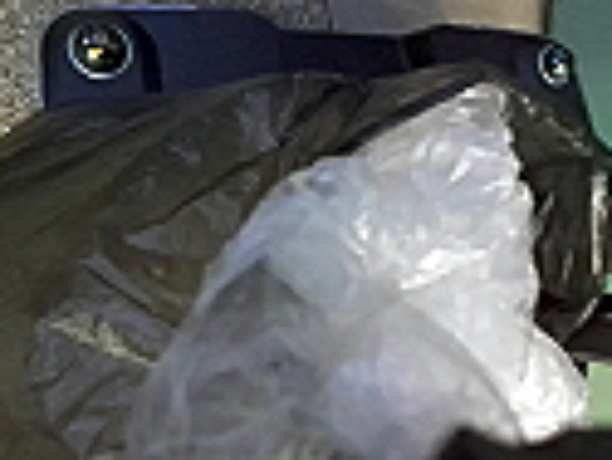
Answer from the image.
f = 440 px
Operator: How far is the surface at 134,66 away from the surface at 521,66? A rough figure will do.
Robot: ~19 inches
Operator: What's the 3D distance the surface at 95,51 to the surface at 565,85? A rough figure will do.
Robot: ~23 inches
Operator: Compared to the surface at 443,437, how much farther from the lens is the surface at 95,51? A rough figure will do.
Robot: ~12 inches
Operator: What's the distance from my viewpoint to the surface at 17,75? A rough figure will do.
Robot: ~26 inches
